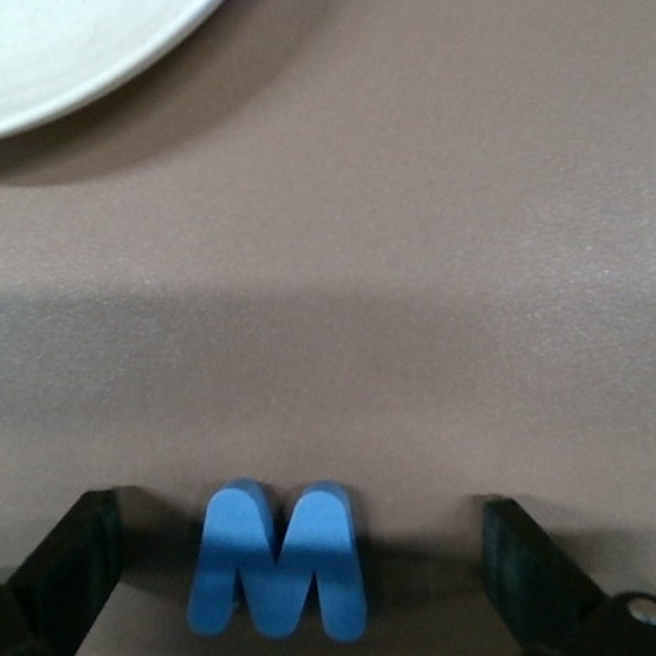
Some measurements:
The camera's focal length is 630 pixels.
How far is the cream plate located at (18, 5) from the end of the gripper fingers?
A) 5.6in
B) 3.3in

A

